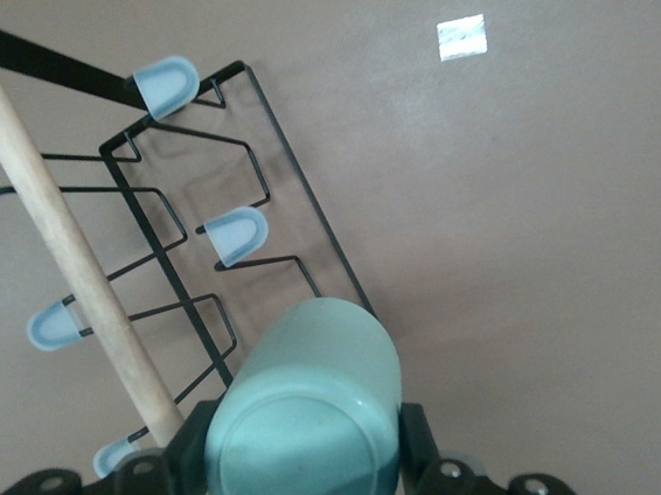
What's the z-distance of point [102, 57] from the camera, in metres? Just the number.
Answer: 0.349
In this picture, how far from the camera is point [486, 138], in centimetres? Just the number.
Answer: 30.9
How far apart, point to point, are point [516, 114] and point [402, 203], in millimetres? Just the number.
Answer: 97
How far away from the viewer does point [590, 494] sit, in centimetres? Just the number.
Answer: 32.8
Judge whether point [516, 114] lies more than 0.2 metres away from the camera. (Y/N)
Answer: Y.
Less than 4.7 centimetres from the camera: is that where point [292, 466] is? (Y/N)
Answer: N.
